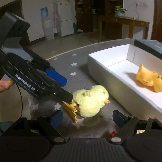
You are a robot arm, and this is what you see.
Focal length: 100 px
- How far from the camera would you say the chick at (91, 100) is?
[a] 24.9 cm [b] 15.2 cm
- [b]
- How far from the camera would you say point (120, 26) is?
[a] 287.1 cm [b] 404.6 cm [c] 203.8 cm [d] 144.6 cm
- [c]
- How far from the camera would you say point (126, 88) is?
[a] 6.1 cm [b] 9.9 cm [c] 25.8 cm [d] 16.0 cm
- [d]
- How far from the camera would you say point (149, 91) is?
[a] 34.0 cm [b] 54.6 cm [c] 21.2 cm
- [c]
